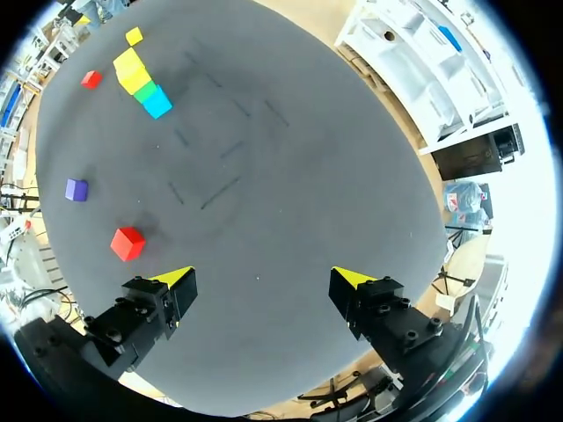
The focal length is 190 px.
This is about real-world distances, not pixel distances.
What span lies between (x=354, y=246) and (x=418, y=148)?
139.8 centimetres

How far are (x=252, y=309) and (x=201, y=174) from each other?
178 millimetres

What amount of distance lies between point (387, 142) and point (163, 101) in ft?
1.064

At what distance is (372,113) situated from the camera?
9.12 inches

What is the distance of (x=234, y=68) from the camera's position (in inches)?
8.42

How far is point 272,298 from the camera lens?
0.212m

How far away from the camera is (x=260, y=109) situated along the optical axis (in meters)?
0.216

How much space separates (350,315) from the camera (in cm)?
7.5

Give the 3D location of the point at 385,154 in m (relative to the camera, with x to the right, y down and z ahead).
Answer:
(0.172, -0.076, 0.232)

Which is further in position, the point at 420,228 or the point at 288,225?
the point at 420,228

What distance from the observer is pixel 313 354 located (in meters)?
0.217

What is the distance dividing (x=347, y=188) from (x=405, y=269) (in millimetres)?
180

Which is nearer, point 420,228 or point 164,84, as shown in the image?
point 164,84

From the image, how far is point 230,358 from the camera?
203 millimetres

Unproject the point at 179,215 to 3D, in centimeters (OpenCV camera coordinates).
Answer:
(-10.9, 1.2, 20.3)

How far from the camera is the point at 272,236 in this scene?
0.701ft

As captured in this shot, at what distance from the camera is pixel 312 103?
22.2 cm

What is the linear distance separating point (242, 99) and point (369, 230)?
0.243 m

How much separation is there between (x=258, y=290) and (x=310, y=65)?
33.2cm

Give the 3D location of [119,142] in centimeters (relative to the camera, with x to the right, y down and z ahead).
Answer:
(-22.3, -9.3, 19.5)
